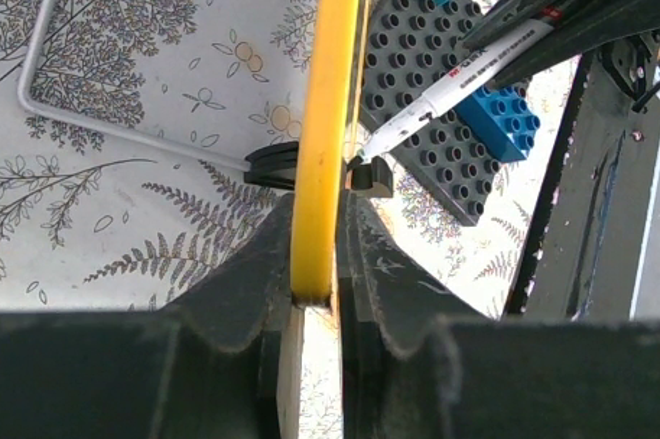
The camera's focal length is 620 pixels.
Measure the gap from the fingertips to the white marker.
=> about 86mm
